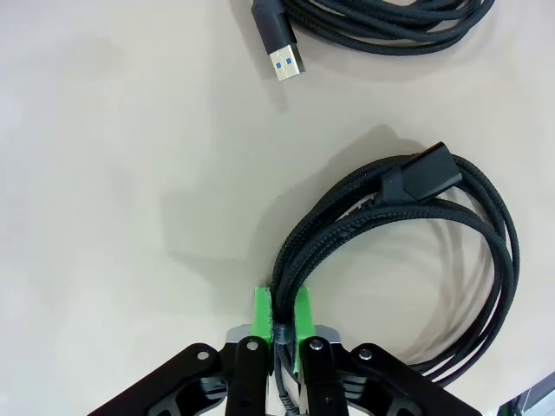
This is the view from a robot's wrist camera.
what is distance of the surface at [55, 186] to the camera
13.8 cm.
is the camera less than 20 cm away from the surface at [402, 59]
yes
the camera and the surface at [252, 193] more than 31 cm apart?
no
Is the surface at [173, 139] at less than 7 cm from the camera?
no
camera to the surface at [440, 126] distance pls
Roughly 12.7 cm.
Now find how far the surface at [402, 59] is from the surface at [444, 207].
Roughly 6.7 cm in a straight line.
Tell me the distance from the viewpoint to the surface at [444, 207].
Its depth is about 12.3 cm.
